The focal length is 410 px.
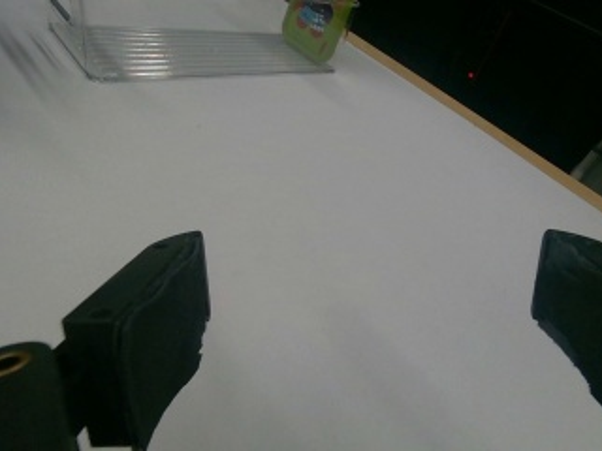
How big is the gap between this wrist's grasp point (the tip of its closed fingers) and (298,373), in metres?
0.091

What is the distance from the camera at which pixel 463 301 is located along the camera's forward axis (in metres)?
0.237

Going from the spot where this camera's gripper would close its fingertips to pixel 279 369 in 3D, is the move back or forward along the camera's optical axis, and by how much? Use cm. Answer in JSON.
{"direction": "forward", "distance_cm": 6.7}

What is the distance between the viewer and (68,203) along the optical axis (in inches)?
8.50

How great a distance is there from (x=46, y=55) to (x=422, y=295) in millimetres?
314

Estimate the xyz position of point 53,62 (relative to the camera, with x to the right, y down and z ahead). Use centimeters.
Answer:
(-17.7, -11.7, 30.9)

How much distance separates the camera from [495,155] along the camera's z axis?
409 millimetres

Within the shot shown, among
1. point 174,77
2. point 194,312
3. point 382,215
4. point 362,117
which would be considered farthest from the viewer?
point 362,117

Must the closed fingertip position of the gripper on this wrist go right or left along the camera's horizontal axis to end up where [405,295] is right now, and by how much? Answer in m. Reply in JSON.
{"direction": "right", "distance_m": 0.041}

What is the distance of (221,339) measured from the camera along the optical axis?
182mm

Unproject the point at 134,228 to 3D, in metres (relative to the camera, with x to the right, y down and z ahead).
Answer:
(-0.084, 0.001, 0.215)

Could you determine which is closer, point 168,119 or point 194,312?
point 194,312

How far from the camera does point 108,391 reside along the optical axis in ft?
0.211

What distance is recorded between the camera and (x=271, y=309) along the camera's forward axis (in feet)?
0.657

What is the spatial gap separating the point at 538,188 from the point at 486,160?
2.24 inches

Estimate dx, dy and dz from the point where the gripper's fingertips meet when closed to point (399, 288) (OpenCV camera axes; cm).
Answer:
(3.9, 3.0, 12.1)

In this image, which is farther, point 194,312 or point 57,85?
point 57,85

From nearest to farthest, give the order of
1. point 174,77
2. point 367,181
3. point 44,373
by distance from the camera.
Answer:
point 44,373
point 367,181
point 174,77

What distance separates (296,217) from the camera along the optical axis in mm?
254

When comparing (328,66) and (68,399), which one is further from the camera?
(328,66)

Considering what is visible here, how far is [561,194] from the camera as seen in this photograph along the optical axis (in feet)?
1.254

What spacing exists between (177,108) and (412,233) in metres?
0.194

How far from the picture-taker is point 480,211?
319 millimetres

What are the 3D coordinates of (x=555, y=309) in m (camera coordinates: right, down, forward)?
(0.055, 0.018, 0.084)

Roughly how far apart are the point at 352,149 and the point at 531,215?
0.538 feet

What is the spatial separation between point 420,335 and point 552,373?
0.259 ft

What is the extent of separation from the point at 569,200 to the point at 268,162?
0.979 feet
